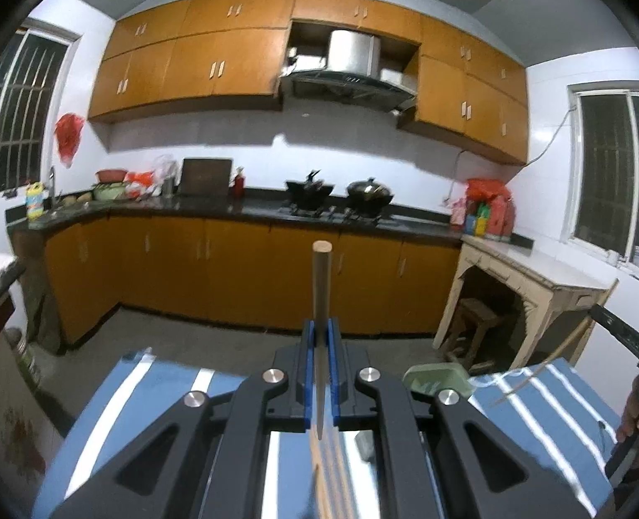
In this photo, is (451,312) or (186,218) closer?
(186,218)

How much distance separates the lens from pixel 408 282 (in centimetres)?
151.8

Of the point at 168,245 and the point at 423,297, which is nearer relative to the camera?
the point at 168,245

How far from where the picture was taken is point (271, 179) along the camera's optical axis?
1.814 meters

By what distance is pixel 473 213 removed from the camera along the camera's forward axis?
1.856 m

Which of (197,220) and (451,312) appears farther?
(451,312)

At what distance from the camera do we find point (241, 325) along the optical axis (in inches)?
64.11

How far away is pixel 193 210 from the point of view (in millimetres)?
1301

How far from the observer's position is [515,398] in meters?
0.389

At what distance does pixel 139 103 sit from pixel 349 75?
1446 millimetres

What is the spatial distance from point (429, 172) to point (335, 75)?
1.090 metres

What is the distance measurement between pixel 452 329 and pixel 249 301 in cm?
127.6

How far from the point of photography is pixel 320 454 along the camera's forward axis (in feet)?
0.965

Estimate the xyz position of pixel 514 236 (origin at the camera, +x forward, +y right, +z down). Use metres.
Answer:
(1.696, 1.647, -0.203)

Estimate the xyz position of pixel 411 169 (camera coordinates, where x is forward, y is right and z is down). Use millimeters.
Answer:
(1850, 726, -720)

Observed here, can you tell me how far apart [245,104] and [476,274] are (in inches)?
77.08

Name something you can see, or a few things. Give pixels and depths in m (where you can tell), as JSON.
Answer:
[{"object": "wooden chopstick", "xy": [322, 292]}, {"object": "pale green container", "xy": [438, 377], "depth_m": 0.305}, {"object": "blue striped tablecloth", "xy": [155, 391], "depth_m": 0.333}]

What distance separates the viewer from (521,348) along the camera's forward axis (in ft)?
2.636
